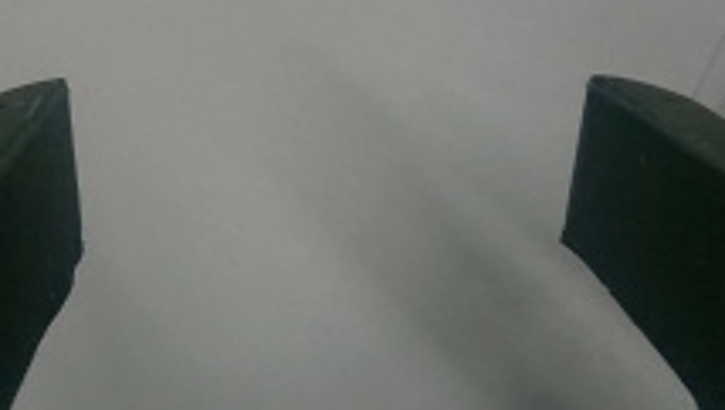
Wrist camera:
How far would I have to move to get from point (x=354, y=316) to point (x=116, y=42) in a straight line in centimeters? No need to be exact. 9 cm.
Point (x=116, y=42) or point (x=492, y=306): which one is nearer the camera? Point (x=492, y=306).
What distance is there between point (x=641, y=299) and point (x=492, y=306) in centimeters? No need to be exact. 5 cm.
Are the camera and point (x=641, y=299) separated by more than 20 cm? No.
